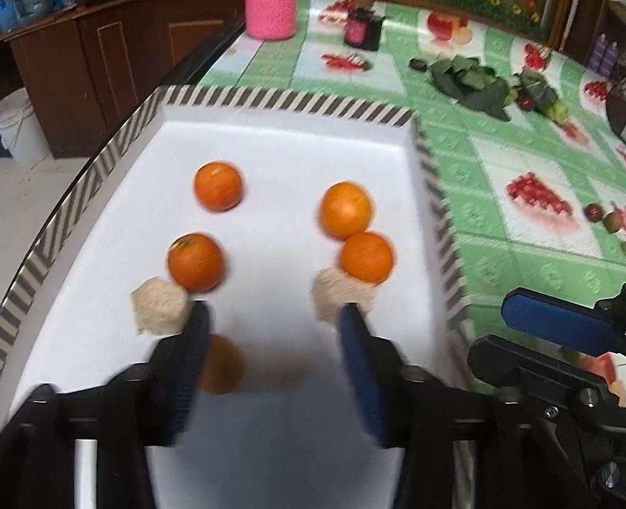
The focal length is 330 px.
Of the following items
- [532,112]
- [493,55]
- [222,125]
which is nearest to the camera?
[222,125]

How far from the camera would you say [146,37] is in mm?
1001

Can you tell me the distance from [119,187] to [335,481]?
231 mm

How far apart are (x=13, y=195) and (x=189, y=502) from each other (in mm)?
1758

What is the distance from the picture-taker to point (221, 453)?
4.96 inches

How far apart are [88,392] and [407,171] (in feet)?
0.824

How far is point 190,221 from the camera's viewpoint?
20.0 centimetres

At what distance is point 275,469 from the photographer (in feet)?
0.412

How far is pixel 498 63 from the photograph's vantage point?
472mm

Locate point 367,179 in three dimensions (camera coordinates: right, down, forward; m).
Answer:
(0.042, -0.056, 0.242)

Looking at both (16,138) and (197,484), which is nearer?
(197,484)

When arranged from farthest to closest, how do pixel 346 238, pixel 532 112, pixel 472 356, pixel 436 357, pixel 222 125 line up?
pixel 532 112 → pixel 222 125 → pixel 346 238 → pixel 436 357 → pixel 472 356

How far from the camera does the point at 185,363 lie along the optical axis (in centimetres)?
8.5

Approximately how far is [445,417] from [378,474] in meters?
0.090

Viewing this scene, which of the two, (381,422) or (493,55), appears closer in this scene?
(381,422)

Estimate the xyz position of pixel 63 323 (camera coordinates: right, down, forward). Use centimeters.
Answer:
(-13.9, 4.2, 14.5)

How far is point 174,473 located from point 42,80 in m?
1.591

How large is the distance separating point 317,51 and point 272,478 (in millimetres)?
475

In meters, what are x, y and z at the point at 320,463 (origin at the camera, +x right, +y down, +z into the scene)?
(0.006, 0.095, 0.129)

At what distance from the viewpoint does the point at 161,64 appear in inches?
43.94

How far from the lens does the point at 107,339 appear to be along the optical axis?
0.482ft

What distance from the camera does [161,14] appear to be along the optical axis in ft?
3.053
